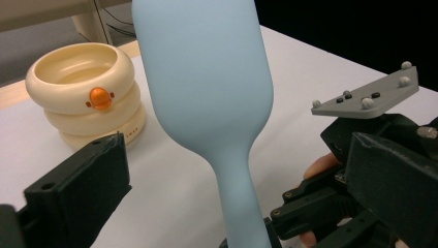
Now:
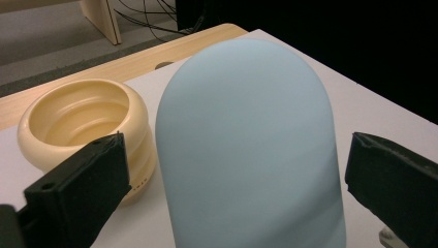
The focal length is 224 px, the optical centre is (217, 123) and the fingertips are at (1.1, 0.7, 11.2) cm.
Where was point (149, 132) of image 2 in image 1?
[136, 85]
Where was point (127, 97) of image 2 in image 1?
[116, 54]
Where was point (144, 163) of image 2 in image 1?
[133, 112]
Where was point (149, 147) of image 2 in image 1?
[137, 98]
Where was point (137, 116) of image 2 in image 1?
[124, 66]
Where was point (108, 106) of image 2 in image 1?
[101, 71]
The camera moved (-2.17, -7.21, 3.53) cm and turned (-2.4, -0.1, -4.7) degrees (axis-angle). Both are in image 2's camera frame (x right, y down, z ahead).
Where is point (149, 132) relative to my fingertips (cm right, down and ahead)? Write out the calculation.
Same point in image 1: (136, 85)
Lens distortion: small
Corrected for the turn = (136, 85) rotated by (2.4, 0.1, 4.7) degrees = (140, 69)
Shift in y = 69 - 132 = -63 px
Pixels from centre = 69 - 123 = -54 px
Depth = (focal length * move down - pixels from centre * move ahead) / shift = (224 * (-7.21) - (-54) * 3.53) / (-63) = (-1615.04 - (-190.62)) / (-63) = -1424.42 / (-63) = 22.6 cm
Right of the camera = (x - centre x) * depth / focal length = (149 - 217) * 22.6 / 224 = -6.9 cm
Down from the camera = (y - centre y) * depth / focal length = (132 - 123) * 22.6 / 224 = 0.9 cm
From the fingertips = (right, down, depth) - fingertips = (-6.9, 0.9, 22.6) - (1.1, 0.7, 11.2) = (-8.0, 0.2, 11.4) cm
If I closed now, would that point be between the fingertips? no
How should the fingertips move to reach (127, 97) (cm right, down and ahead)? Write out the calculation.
Same point in image 1: (116, 54)
Lens distortion: small
Corrected for the turn = (116, 54) rotated by (2.4, 0.1, 4.7) degrees = (121, 35)
Shift in y = 35 - 97 = -62 px
Pixels from centre = 35 - 123 = -88 px
Depth = (focal length * move down - pixels from centre * move ahead) / shift = (224 * (-7.21) - (-88) * 3.53) / (-62) = (-1615.04 - (-310.64)) / (-62) = -1304.4 / (-62) = 21.0 cm
Right of the camera = (x - centre x) * depth / focal length = (127 - 217) * 21.0 / 224 = -8.4 cm
Down from the camera = (y - centre y) * depth / focal length = (97 - 123) * 21.0 / 224 = -2.4 cm
From the fingertips = (right, down, depth) - fingertips = (-8.4, -2.4, 21.0) - (1.1, 0.7, 11.2) = (-9.5, -3.1, 9.8) cm
If I closed now, would that point be between the fingertips? no
